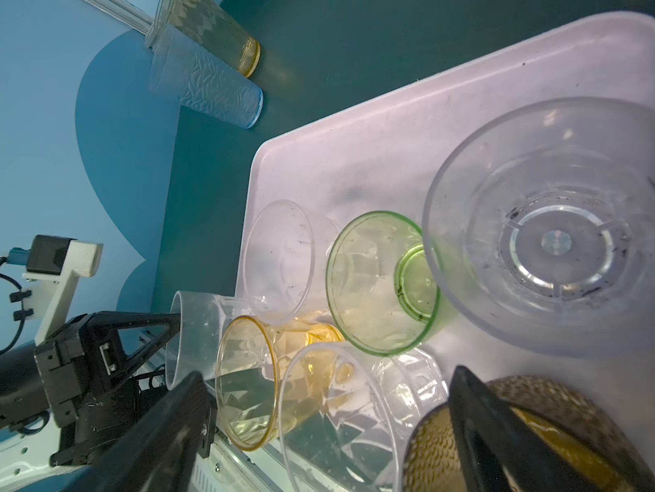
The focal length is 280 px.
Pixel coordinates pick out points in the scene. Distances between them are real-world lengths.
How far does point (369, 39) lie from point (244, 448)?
35.8 cm

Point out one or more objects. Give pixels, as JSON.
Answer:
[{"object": "textured brown tumbler", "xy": [543, 404]}]

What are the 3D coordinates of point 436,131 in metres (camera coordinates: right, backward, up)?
(0.088, -0.220, 0.087)

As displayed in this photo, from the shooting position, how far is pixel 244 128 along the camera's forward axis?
1.426 ft

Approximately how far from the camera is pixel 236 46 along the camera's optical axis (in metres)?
0.420

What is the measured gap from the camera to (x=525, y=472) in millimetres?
66

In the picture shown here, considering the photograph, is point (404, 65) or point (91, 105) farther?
point (91, 105)

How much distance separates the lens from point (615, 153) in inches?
4.26

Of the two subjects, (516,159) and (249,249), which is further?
(249,249)

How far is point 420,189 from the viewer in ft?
0.741

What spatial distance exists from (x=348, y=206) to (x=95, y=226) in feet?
2.137

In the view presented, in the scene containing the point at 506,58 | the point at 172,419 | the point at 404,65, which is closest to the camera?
the point at 172,419

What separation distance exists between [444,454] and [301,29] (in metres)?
0.449

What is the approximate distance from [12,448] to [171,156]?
58.9 cm

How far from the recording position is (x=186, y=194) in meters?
0.596

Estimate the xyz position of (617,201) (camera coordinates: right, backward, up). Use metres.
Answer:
(0.144, -0.139, 0.021)

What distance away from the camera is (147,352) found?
27.5cm

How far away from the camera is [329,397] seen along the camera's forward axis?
0.203 metres
